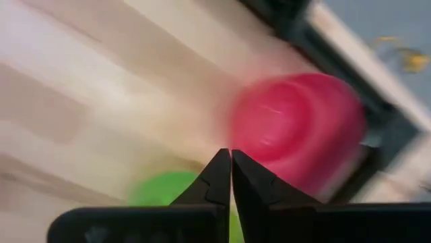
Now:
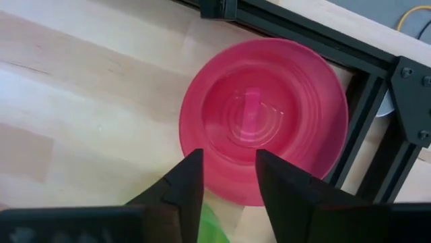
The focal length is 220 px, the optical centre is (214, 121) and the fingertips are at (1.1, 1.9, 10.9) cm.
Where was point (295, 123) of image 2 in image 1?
[305, 136]
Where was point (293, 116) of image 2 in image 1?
[304, 130]
